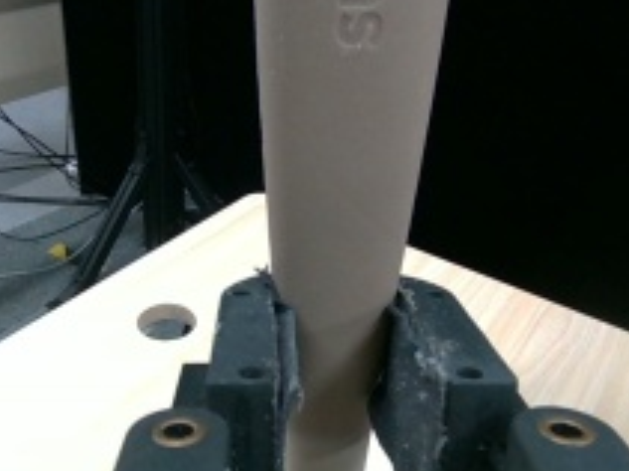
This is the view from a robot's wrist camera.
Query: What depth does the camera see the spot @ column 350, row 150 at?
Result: 84 millimeters.
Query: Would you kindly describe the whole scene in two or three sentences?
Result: A smooth, pale beige object with raised lettering near the top is held upright between two dark, worn-looking jaws. Behind it is a light tabletop with a round hole in it, in front of a black backdrop. On the left, a black stand and some loose cables can be seen on a grey floor.
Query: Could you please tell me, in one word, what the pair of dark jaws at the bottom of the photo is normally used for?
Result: Gripping
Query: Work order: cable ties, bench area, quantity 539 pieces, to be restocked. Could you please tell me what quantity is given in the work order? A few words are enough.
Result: 539 pieces
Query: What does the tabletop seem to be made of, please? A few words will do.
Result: Light-coloured wood
